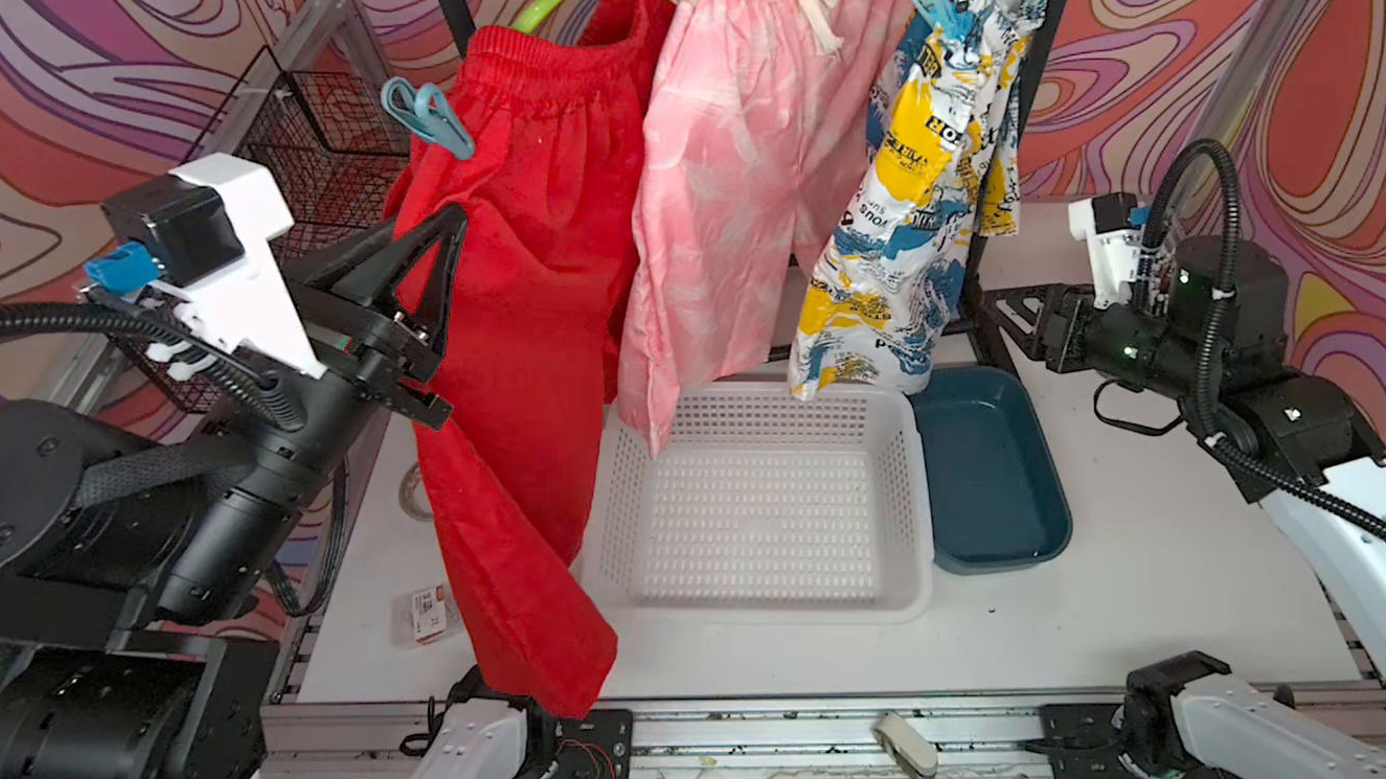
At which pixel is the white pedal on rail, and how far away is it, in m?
(893, 734), 0.740 m
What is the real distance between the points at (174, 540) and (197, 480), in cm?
2.2
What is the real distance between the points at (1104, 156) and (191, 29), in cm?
117.5
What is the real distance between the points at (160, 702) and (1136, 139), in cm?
125.7
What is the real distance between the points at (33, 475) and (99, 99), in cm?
55.5
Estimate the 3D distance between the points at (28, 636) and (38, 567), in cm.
2.1
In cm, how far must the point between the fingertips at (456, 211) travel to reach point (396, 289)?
6.2
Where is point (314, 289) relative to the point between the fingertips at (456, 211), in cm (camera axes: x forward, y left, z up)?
-5.3, 4.2, -4.0
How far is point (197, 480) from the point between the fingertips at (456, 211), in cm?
16.4
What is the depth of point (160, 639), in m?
0.276
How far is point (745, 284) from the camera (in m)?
0.827
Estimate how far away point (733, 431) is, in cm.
93.0
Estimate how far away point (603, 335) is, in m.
0.692
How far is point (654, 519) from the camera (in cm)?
89.6
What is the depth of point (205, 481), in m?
0.310
